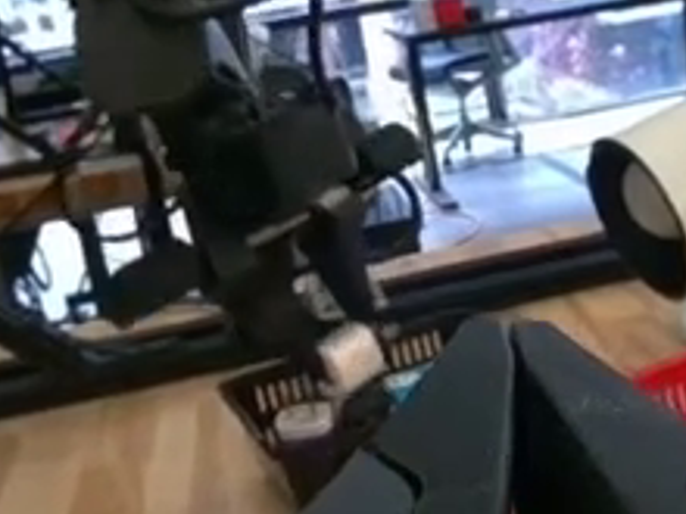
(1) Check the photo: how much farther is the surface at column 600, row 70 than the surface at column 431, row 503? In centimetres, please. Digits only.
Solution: 423.8
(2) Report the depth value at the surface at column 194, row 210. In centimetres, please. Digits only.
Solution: 49.7
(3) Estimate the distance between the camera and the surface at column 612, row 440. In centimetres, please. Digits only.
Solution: 7.5
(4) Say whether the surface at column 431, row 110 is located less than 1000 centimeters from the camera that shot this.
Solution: yes
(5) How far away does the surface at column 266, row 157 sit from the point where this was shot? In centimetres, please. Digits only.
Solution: 47.6
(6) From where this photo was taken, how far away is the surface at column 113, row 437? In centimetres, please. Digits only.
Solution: 66.6
